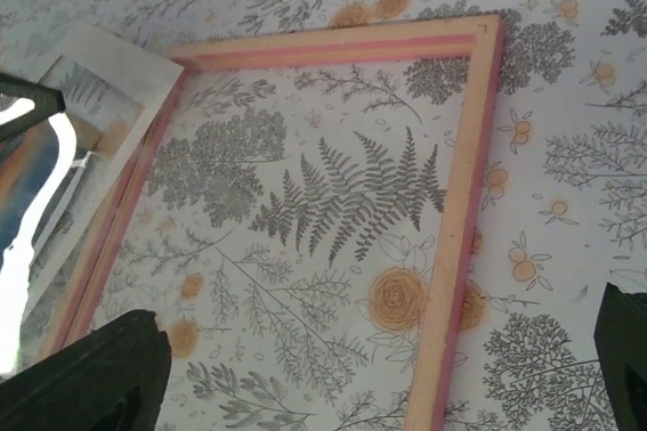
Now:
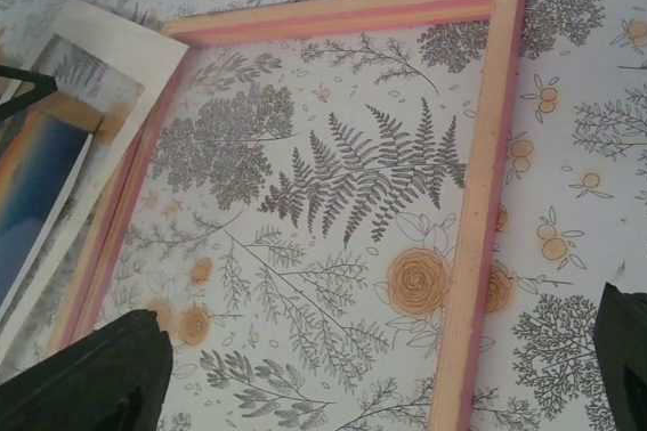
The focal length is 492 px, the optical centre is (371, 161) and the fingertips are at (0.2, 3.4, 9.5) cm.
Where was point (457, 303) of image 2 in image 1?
[432, 320]
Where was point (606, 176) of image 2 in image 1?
[573, 204]
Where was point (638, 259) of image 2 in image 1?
[599, 282]
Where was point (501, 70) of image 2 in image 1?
[480, 104]
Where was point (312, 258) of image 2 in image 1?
[298, 275]
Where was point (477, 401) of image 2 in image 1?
[449, 414]
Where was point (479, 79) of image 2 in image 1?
[460, 111]
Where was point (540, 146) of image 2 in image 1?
[513, 175]
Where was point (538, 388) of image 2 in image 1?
[506, 401]
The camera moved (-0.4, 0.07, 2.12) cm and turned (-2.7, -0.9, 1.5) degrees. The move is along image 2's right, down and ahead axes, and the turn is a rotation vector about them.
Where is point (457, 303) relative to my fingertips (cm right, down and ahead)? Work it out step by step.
Match in image 1: (432, 320)
Lens distortion: small
Without the rotation = (432, 320) rotated by (2.7, 0.9, -1.5) degrees = (443, 293)
Shift in x = 443 - 457 = -14 px
Pixels from centre = 443 - 371 = 72 px
Depth = (focal length * move right - pixels from centre * move ahead) / shift = (492 * (-0.4) - 72 * 2.12) / (-14) = (-196.8 - 152.64) / (-14) = -349.44 / (-14) = 25.0 cm
Right of the camera = (x - centre x) * depth / focal length = (457 - 371) * 25.0 / 492 = 4.4 cm
Down from the camera = (y - centre y) * depth / focal length = (303 - 161) * 25.0 / 492 = 7.2 cm
From the fingertips = (right, down, depth) - fingertips = (4.4, 7.2, 25.0) - (0.2, 3.4, 9.5) = (4.2, 3.8, 15.5) cm
Between the fingers? no
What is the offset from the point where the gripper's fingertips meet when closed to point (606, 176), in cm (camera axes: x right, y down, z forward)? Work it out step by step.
Match in image 1: (573, 204)
Lens distortion: small
Without the rotation = (573, 204) rotated by (2.7, 0.9, -1.5) degrees = (582, 176)
Shift in x = 582 - 606 = -24 px
Pixels from centre = 582 - 371 = 211 px
Depth = (focal length * move right - pixels from centre * move ahead) / shift = (492 * (-0.4) - 211 * 2.12) / (-24) = (-196.8 - 447.32) / (-24) = -644.12 / (-24) = 26.8 cm
Right of the camera = (x - centre x) * depth / focal length = (606 - 371) * 26.8 / 492 = 12.8 cm
Down from the camera = (y - centre y) * depth / focal length = (176 - 161) * 26.8 / 492 = 0.8 cm
From the fingertips = (right, down, depth) - fingertips = (12.8, 0.8, 26.8) - (0.2, 3.4, 9.5) = (12.6, -2.6, 17.3) cm
Between the fingers? no
